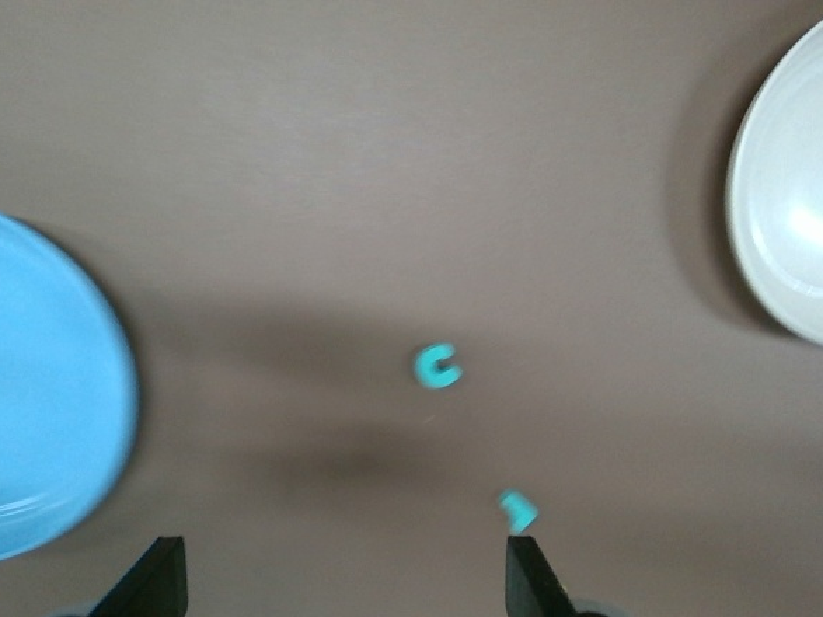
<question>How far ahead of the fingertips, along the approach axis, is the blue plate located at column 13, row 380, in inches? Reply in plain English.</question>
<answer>For the fingertips to be even with the blue plate located at column 13, row 380, the arm must advance 5.4 inches.</answer>
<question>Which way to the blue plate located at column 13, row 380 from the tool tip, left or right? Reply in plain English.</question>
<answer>The blue plate located at column 13, row 380 is positioned to the gripper's left.</answer>
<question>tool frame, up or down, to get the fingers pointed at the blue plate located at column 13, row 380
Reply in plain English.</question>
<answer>In the gripper's frame, pointing straight at the blue plate located at column 13, row 380 requires the gripper to move up.</answer>
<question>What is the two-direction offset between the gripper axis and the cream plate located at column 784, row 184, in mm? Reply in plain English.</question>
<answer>In the gripper's own frame, pointing the fingers straight at the cream plate located at column 784, row 184 calls for a shift of 247 millimeters right and 141 millimeters up.</answer>
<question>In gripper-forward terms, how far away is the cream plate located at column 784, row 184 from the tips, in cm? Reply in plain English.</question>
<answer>The cream plate located at column 784, row 184 lies ahead of the gripper tips, along the gripper axis, by 16.6 centimeters.</answer>
